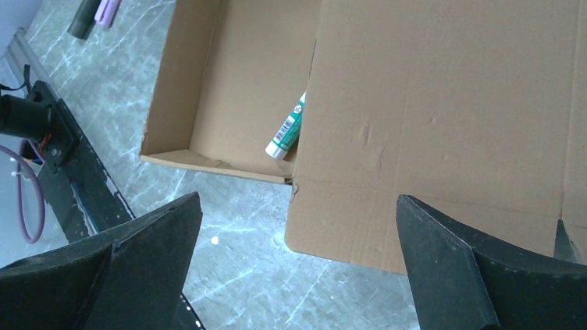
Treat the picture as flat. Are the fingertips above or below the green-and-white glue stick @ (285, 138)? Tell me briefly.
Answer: The fingertips appear below the green-and-white glue stick @ (285, 138) in the picture.
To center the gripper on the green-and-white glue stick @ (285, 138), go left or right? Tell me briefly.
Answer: It's left for the green-and-white glue stick @ (285, 138).
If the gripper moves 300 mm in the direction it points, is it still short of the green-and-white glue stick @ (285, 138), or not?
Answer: No
